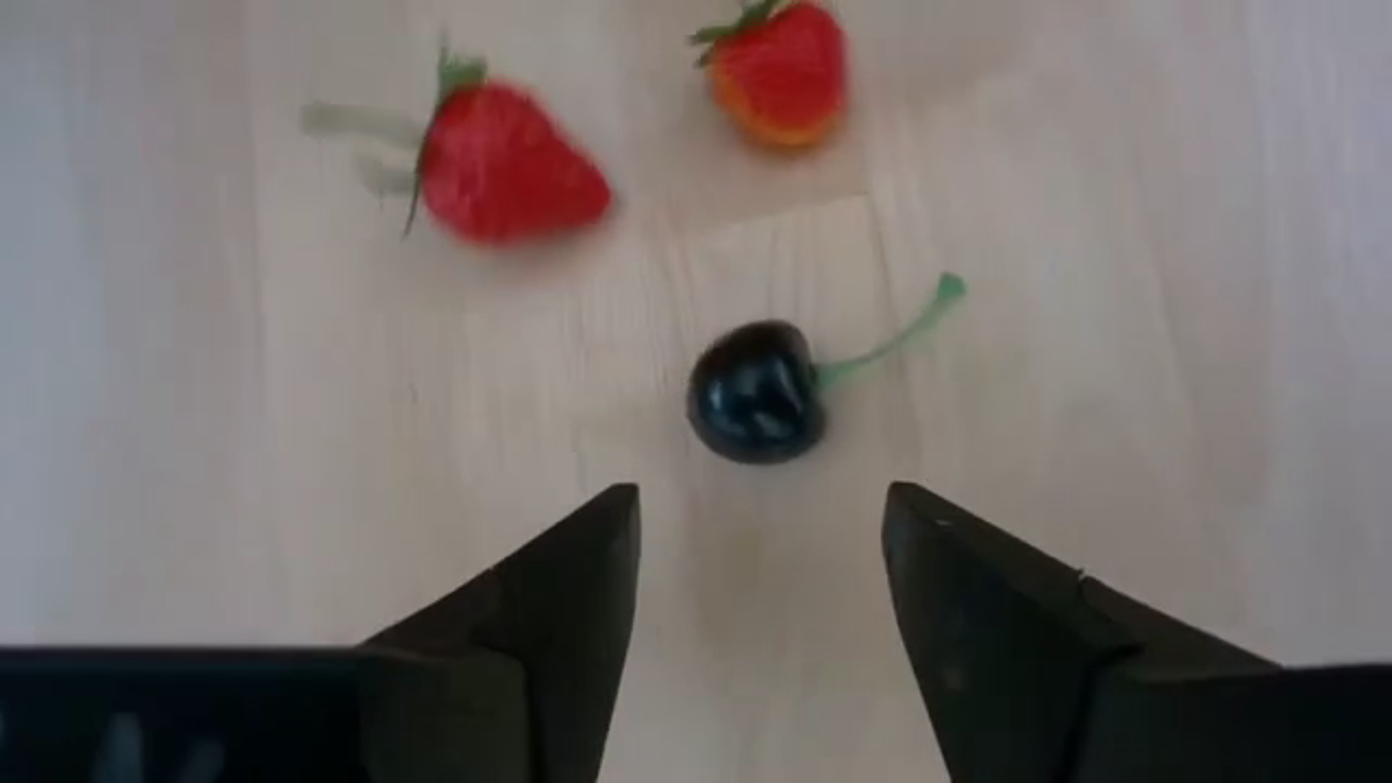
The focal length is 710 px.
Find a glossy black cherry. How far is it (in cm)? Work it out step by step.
Pixel: (757, 392)
Opposite edges: (745, 325), (762, 463)
Size in pixels = √((762 − 745)² + (463 − 325)²) = 139 px
Real size ≈ 2.6 cm
Depth = focal length × real size ÷ size in pixels = 710 × 2.6 ÷ 139 = 13.3 cm
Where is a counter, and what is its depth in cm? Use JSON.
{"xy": [1219, 259], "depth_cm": 12.7}
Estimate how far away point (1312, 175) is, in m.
0.125
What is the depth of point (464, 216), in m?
0.137
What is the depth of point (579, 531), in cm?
8.6
